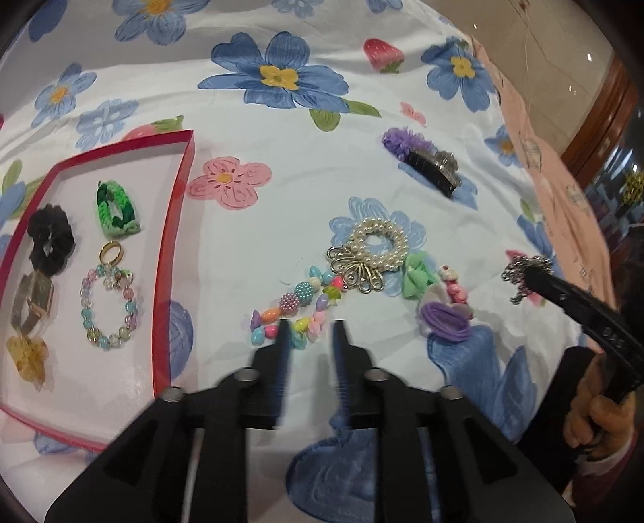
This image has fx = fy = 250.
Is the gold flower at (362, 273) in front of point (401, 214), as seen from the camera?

Yes

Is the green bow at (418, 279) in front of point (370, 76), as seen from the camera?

Yes

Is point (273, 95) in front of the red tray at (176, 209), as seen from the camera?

No

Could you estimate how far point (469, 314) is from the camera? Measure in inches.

Point (469, 314) appears at a camera distance of 6.9 inches.

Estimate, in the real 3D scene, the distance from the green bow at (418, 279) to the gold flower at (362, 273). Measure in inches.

The direct distance between the green bow at (418, 279) and the gold flower at (362, 273) works out to 1.9 inches.

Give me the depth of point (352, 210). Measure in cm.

Relative to the camera, point (352, 210) sits at a depth of 23.4 centimeters.

